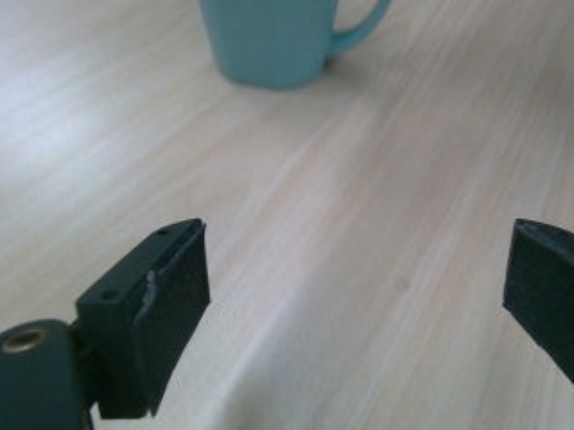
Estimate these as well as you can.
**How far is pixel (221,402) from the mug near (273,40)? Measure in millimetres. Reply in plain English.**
The actual distance between pixel (221,402) and the mug near (273,40) is close to 170 millimetres.

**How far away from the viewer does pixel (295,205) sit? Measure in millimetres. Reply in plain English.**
The distance between the lens and pixel (295,205) is 183 millimetres.

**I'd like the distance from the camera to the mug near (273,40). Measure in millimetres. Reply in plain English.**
The distance between the lens and the mug near (273,40) is 203 millimetres.

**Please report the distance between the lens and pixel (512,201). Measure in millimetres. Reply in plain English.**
Pixel (512,201) has a depth from the camera of 187 millimetres.

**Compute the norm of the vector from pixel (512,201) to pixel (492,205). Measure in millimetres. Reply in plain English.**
The real-world distance between pixel (512,201) and pixel (492,205) is approximately 12 millimetres.

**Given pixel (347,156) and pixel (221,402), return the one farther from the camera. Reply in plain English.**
Seen from the camera, of pixel (347,156) and pixel (221,402) the further one is pixel (347,156).

